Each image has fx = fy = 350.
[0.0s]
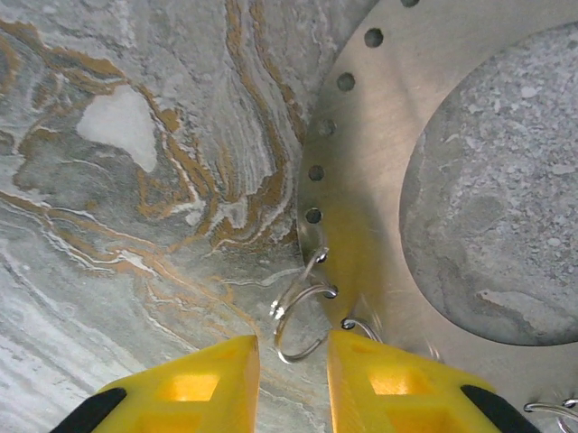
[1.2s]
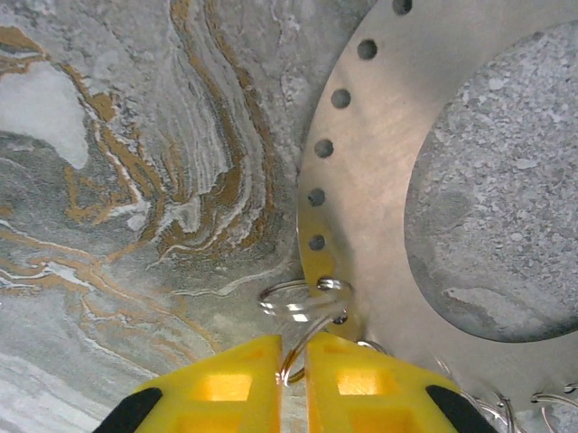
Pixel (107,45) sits 7.1 cm from the camera.
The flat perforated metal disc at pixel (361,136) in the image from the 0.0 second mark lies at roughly 8.9 cm from the camera.
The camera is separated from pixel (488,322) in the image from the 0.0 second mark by 10.5 cm.
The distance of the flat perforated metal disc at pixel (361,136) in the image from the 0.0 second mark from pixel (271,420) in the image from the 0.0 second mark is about 9.5 cm.
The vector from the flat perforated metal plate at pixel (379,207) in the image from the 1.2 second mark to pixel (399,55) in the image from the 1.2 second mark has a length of 3.5 cm.
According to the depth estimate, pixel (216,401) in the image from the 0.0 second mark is 6.1 cm from the camera.
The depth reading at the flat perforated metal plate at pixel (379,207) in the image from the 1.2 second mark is 8.9 cm.
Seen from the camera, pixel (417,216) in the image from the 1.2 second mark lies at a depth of 9.1 cm.
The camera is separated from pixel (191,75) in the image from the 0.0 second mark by 8.6 cm.
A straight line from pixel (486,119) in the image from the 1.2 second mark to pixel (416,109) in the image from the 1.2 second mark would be 1.9 cm long.
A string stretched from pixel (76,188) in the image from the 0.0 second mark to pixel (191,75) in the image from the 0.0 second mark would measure 4.4 cm.
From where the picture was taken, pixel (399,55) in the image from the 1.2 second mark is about 7.8 cm away.
